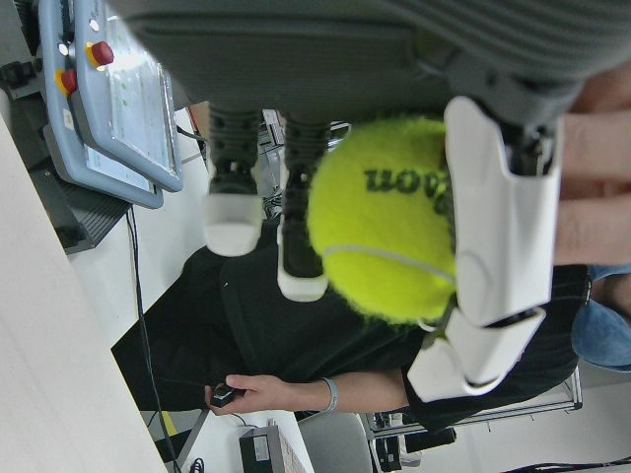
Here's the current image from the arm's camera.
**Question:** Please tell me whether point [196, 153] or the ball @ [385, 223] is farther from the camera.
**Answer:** It's point [196, 153].

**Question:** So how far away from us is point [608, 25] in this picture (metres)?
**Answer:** 0.070 m from the camera.

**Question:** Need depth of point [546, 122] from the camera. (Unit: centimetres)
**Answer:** About 8.5 cm.

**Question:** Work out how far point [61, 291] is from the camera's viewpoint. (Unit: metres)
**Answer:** It's about 0.526 m away.

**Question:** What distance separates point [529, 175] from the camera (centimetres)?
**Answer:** 8.9 cm.

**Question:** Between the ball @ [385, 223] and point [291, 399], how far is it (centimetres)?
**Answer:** The distance is about 85.4 cm.

